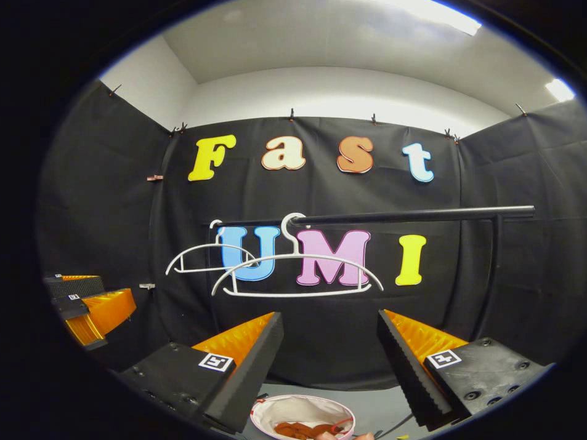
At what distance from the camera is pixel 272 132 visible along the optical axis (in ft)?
3.432

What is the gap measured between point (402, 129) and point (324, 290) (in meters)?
1.206

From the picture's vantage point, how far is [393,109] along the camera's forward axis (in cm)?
112.0

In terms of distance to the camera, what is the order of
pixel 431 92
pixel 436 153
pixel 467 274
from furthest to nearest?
pixel 431 92 > pixel 436 153 > pixel 467 274

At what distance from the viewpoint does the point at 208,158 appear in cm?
103.3

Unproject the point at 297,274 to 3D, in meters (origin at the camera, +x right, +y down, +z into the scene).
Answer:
(0.014, 0.284, 0.884)

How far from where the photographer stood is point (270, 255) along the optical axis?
0.912 meters

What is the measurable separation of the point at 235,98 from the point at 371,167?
1171 millimetres

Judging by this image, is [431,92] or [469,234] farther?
[431,92]

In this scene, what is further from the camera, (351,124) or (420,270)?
(351,124)

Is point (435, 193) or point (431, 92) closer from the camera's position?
point (435, 193)

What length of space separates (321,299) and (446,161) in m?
1.218

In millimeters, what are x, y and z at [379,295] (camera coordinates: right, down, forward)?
(405, 420, 832)

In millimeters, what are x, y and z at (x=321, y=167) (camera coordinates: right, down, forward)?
(141, -315, 989)

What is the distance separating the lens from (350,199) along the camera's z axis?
3.098 ft

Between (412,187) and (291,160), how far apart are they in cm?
68.6

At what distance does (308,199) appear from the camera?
3.145 feet

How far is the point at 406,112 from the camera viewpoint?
1110 millimetres

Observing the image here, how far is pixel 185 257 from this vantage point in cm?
95.6

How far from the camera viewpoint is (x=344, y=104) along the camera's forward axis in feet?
3.761

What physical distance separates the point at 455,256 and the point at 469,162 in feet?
2.419

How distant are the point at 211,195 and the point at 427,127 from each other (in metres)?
1.544

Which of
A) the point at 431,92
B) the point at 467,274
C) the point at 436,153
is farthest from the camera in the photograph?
the point at 431,92
